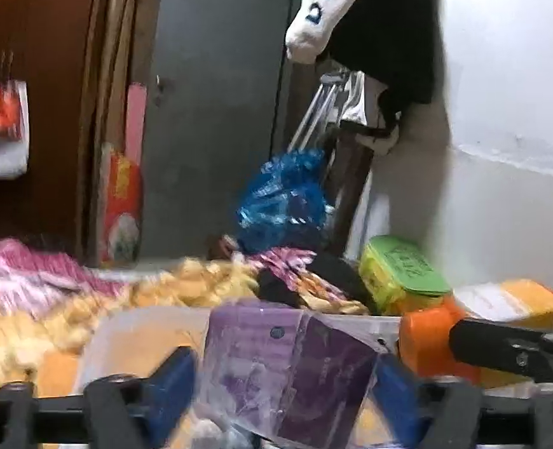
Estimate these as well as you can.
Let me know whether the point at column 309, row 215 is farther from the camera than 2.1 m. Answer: No.
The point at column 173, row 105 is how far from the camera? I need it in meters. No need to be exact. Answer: 2.5 m.
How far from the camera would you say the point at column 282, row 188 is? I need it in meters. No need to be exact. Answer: 1.7 m.
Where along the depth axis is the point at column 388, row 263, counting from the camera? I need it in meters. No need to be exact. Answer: 1.3 m.
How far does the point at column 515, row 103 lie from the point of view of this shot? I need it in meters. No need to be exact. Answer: 1.0 m.
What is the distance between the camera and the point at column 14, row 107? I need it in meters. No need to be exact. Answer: 1.9 m.
